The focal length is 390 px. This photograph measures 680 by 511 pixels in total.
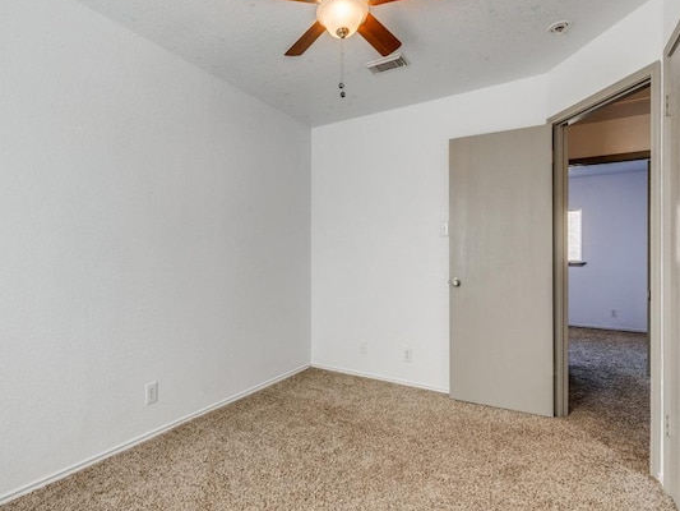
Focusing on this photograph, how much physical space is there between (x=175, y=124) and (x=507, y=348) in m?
2.84

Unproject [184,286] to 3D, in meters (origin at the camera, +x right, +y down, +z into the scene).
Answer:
(-1.07, 0.21, 2.60)

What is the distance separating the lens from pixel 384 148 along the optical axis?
3.57 m

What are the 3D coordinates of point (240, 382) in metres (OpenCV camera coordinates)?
(-0.80, 1.01, 3.09)

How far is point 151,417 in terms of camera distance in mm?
2398

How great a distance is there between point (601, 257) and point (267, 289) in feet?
17.8

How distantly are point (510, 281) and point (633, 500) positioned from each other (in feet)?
4.60

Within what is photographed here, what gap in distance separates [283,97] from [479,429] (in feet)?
9.45

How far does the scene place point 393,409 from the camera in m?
2.93

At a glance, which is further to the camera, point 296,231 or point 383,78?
point 296,231

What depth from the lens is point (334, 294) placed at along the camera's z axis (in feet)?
12.7

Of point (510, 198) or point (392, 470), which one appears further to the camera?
point (510, 198)

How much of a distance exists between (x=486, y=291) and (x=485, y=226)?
494 mm

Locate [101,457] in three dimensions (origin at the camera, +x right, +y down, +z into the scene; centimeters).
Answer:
(-133, 113, 211)

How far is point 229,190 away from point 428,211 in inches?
65.9

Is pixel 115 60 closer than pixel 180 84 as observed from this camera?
Yes

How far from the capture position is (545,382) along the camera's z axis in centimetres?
285

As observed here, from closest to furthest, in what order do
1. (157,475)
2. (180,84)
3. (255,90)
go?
(157,475) → (180,84) → (255,90)

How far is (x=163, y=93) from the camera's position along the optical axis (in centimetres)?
243

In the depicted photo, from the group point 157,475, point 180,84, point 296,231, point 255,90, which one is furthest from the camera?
point 296,231

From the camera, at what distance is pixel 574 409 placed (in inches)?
118

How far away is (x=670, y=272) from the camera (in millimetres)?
1927

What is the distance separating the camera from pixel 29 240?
1.79 metres
